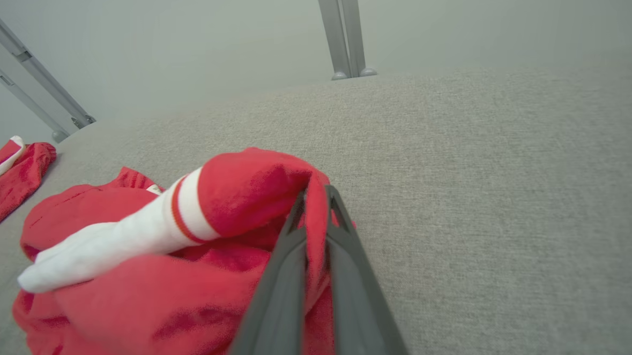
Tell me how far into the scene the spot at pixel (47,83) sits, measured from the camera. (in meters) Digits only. 0.862
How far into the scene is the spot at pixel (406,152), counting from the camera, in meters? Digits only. 0.210
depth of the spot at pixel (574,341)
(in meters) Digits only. 0.113
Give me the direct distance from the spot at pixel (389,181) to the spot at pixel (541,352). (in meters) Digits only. 0.117
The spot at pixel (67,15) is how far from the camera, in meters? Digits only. 0.667
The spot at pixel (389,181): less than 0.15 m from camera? no
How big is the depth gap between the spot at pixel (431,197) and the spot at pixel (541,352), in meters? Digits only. 0.063
